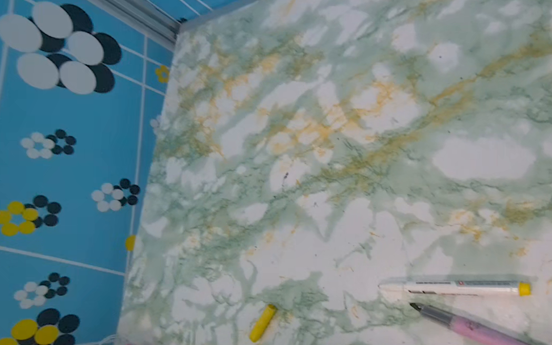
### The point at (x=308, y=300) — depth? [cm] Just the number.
35

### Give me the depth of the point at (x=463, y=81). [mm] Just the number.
300

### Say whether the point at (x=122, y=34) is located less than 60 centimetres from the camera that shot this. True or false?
false

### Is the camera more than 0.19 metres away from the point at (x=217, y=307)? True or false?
true

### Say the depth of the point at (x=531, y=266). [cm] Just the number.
22

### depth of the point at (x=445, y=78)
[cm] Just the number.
31

